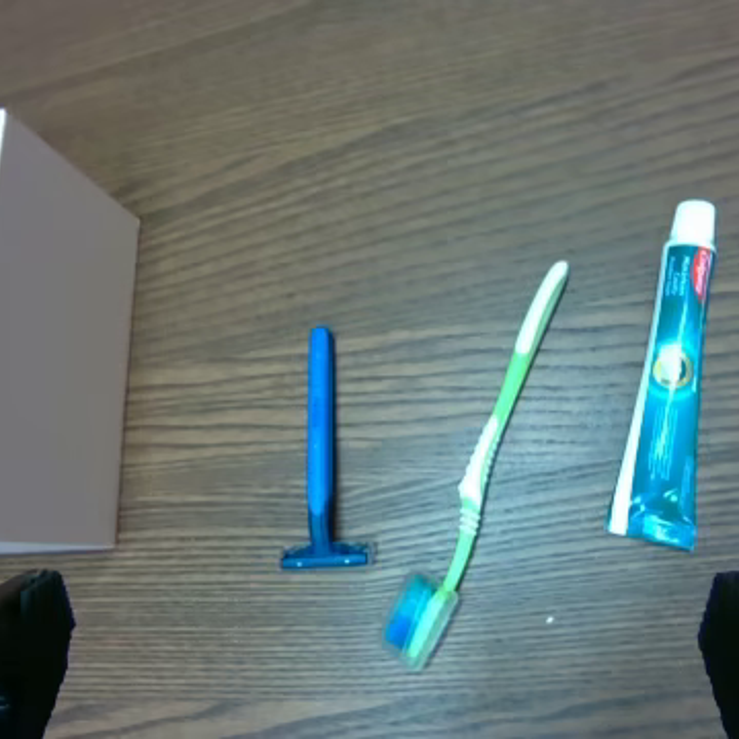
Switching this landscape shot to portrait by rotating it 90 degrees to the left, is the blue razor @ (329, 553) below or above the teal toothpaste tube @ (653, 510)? below
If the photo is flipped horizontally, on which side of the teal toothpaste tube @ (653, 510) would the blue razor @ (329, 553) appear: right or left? right
